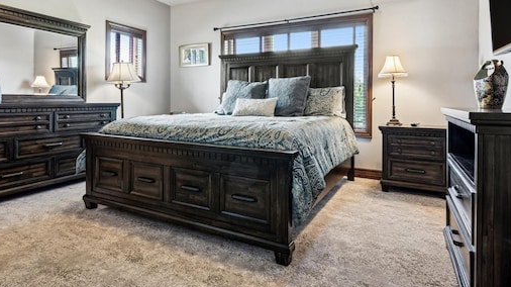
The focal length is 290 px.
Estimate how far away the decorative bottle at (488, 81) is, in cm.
151.3
